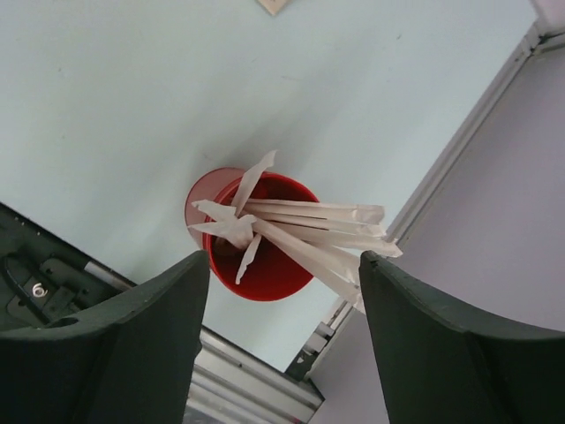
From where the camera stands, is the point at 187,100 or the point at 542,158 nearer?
the point at 187,100

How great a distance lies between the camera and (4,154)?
328 mm

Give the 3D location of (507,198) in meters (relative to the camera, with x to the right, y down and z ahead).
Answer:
(0.314, -0.023, 0.487)

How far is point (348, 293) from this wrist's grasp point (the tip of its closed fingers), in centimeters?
13.5

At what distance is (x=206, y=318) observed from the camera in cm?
42.9

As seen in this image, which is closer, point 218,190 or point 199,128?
point 218,190

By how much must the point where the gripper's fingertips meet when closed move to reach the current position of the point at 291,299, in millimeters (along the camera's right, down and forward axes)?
(8, 100, 324)

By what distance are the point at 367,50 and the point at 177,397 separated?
46.6cm

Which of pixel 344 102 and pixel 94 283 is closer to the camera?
pixel 94 283

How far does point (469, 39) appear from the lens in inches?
20.33

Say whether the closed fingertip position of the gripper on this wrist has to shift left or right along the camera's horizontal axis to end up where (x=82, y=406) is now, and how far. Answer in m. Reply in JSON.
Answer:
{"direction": "left", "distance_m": 0.035}

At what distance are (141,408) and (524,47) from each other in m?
0.754

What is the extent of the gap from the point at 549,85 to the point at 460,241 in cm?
31.3

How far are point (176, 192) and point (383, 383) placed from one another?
13.11 inches

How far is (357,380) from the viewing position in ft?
1.594

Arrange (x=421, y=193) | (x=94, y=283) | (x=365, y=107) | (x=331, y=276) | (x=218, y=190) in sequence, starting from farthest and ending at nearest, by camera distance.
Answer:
(x=421, y=193) > (x=365, y=107) > (x=94, y=283) > (x=218, y=190) > (x=331, y=276)

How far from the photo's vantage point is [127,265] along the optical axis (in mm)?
386

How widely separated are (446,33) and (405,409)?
21.83 inches

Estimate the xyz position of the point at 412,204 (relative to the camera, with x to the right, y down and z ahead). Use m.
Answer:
(0.200, -0.016, 0.545)

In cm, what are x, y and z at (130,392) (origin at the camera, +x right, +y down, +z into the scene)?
(-3.3, 3.8, 7.3)

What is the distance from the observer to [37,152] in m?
0.338

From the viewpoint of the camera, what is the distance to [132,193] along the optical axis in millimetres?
376

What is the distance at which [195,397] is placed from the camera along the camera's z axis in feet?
1.443

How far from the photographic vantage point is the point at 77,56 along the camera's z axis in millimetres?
337

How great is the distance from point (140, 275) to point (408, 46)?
0.461 meters

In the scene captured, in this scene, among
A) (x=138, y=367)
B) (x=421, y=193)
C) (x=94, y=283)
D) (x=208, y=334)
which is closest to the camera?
(x=138, y=367)

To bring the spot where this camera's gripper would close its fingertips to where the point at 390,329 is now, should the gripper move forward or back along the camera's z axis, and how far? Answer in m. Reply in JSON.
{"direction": "back", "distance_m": 0.048}
